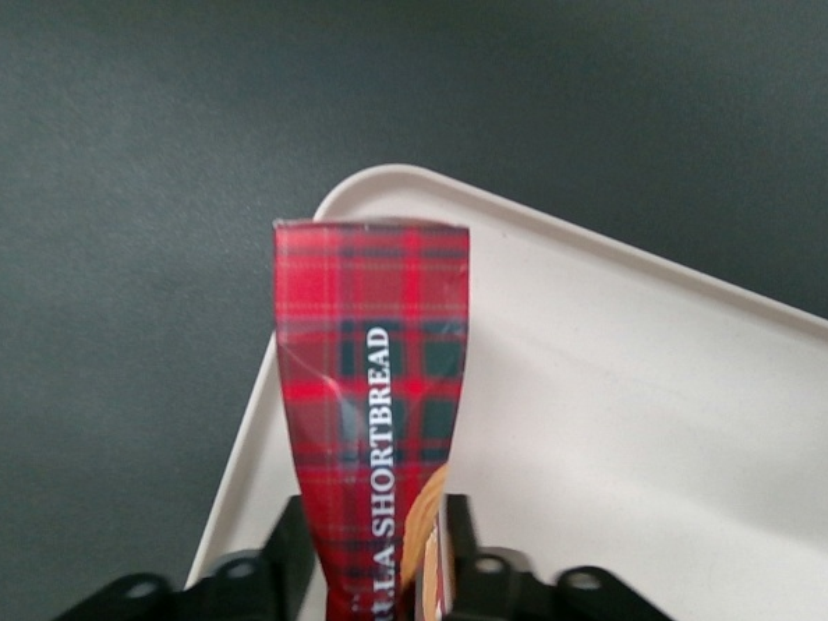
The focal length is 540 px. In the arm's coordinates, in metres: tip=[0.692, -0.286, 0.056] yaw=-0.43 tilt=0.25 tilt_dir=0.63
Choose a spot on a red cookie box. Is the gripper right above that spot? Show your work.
Red cookie box: pixel (371, 417)
Where the gripper would land: (373, 515)
Offset right in the image ≈ -0.002 m
Offset up in the image ≈ 0.034 m
Image right, in the arm's axes = (cos(yaw), sin(yaw)) = (cos(-0.43), sin(-0.43)) = (0.909, -0.417)
Image up, in the arm's axes = (-sin(yaw), cos(yaw)) = (0.417, 0.909)
Move = offset right · image right + offset up · image up = -0.002 · (0.909, -0.417) + 0.034 · (0.417, 0.909) = (0.012, 0.032) m
Goal = tip + move = (0.692, -0.286) + (0.012, 0.032) = (0.704, -0.254) m
Length of the move = √(0.012² + 0.032²) = 0.034 m
Lined up (within 0.02 m)? 0.034 ≥ 0.02, so no
